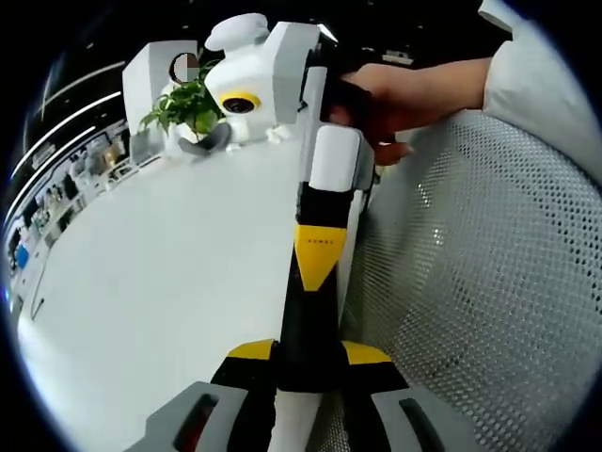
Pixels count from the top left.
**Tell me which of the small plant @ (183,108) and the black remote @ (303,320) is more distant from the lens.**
the small plant

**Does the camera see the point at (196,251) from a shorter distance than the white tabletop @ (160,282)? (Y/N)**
N

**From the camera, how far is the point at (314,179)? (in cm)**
8.5 cm

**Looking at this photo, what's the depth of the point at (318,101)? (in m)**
0.073 m

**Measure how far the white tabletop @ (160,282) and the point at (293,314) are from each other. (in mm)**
162 mm

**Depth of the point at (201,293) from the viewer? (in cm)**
15.7 cm

